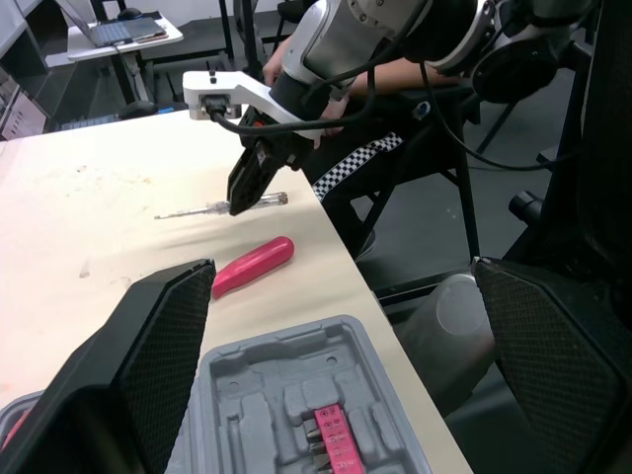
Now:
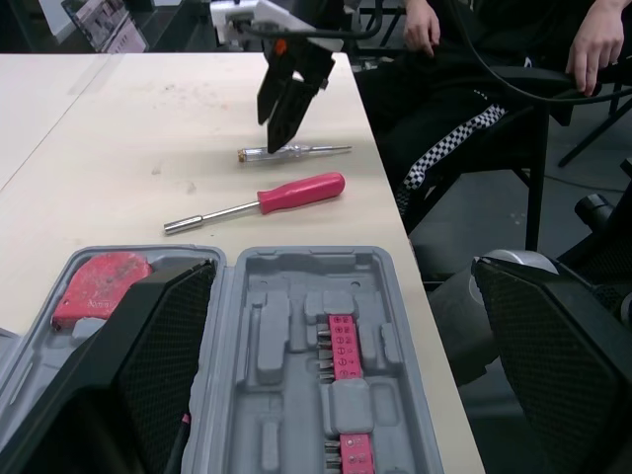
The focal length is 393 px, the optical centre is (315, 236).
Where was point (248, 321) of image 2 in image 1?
[227, 442]
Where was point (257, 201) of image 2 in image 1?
hidden
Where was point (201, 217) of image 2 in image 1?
hidden
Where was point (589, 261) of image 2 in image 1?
[533, 253]
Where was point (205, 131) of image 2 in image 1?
[132, 213]
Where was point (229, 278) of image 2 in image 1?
[195, 397]
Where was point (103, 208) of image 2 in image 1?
[28, 334]
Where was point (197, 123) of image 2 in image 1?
[121, 206]
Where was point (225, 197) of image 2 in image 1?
hidden
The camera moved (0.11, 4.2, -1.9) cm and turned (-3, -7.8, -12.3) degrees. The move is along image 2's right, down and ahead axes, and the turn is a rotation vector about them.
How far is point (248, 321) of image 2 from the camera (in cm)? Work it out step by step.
Match in image 1: (227, 442)
Lens distortion: small
Corrected for the turn = (227, 442) rotated by (3, 7.8, 12.3) degrees = (246, 395)
Parallax in y = 395 - 321 = 74 px
Pixels from centre = 395 - 236 = 159 px
Depth = (focal length · move down - pixels from centre · move ahead) / parallax = (393 · 4.2 - 159 · (-1.9)) / 74 = (1650.6 - (-302.1)) / 74 = 1952.7 / 74 = 26.4 cm
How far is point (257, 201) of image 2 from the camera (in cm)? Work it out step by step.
Match in image 1: hidden, so can't triangulate
Depth by eye ≈ 37.0 cm
